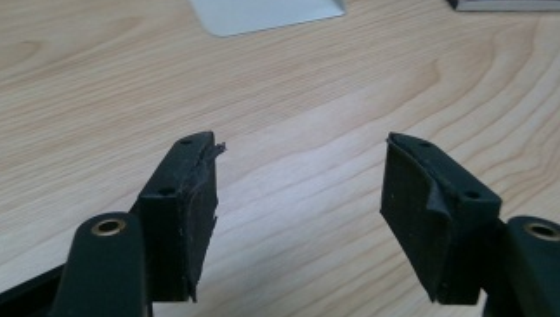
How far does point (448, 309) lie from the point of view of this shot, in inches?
5.3
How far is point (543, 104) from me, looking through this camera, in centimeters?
20.4
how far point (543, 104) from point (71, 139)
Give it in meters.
0.232
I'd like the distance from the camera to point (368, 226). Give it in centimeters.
14.7
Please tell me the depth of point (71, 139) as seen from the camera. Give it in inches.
5.7
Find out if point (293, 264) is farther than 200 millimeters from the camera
no
